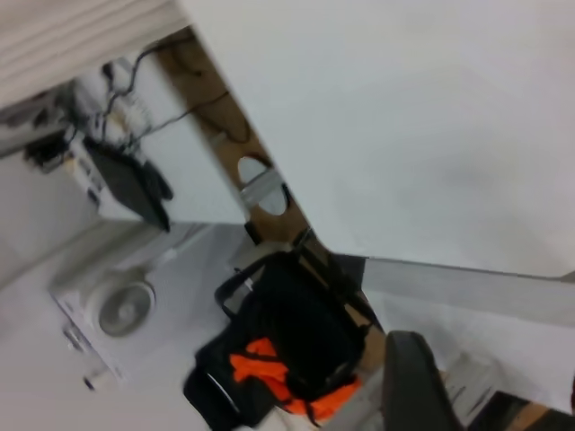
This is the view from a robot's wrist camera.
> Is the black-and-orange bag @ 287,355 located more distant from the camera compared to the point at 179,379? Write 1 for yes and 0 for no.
0
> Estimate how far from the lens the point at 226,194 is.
It's 1.16 m away.
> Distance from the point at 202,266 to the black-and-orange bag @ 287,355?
They're about 0.68 m apart.
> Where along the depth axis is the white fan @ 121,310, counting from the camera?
Approximately 2.14 m.
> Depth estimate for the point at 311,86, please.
Close to 0.63 m.
